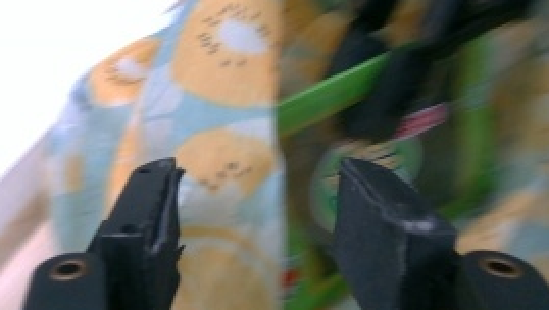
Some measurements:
Question: Depth-wise, which is further back, the bag at (231, 39) or pixel (66, 9)?
Answer: pixel (66, 9)

Question: How far away does pixel (23, 92) sit from the point where this was shot in cm?
Answer: 27.3 cm

Question: How far is pixel (9, 211) away from the bag at (231, 39) in cm?
Answer: 16.7 cm

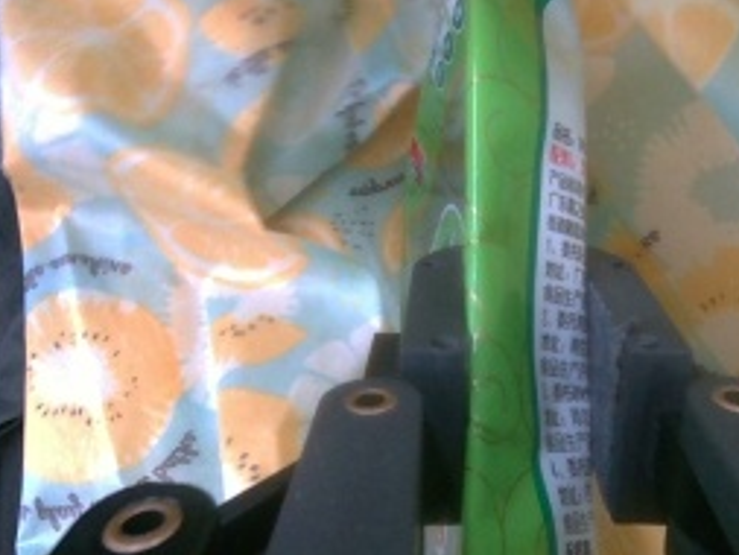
Question: Depth-wise, which is further back, the green packet at (512, 124) or pixel (316, 211)?
Answer: pixel (316, 211)

Question: How far away does pixel (118, 267) sit from the point where this was shot in cm?
Answer: 17.9 cm

Question: How far is pixel (571, 381) away from the green packet at (512, 124) in cm?
Answer: 3.4 cm

